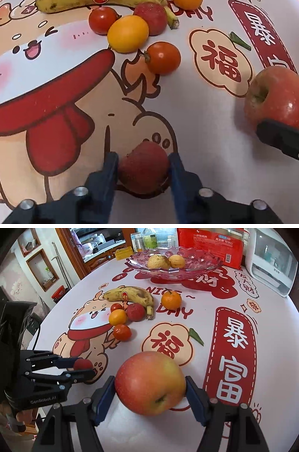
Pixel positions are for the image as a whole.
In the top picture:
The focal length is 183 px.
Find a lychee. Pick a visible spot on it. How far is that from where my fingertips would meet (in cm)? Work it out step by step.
Where the fingertips would meet: pixel (139, 159), depth: about 13.1 cm
Lychee: pixel (143, 168), depth: about 10.2 cm
Forward = object depth - fingertip depth = 10.2 - 13.1 = -2.9 cm
Right of the fingertips: about 0.2 cm
Down from the fingertips: about -0.2 cm
Distance = sqrt(forward^2 + right^2 + down^2) = sqrt((-2.9)^2 + 0.2^2 + (-0.2)^2) = 2.9 cm
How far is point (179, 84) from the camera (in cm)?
15.5
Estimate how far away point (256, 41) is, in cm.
20.2
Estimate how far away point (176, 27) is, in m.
0.179
